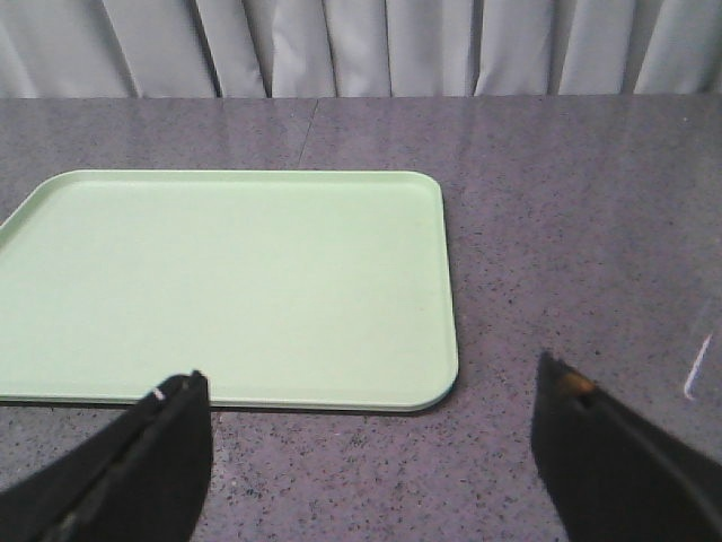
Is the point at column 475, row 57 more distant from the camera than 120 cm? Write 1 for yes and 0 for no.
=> 0
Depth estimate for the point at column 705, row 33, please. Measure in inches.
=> Its depth is about 24.3 in.
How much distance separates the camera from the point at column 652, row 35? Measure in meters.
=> It's roughly 0.624 m from the lens.
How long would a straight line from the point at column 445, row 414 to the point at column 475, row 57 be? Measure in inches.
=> They're about 18.6 in apart.
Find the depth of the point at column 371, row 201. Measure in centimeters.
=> It's 50.1 cm away.
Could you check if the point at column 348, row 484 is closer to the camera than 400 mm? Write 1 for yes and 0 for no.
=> 1
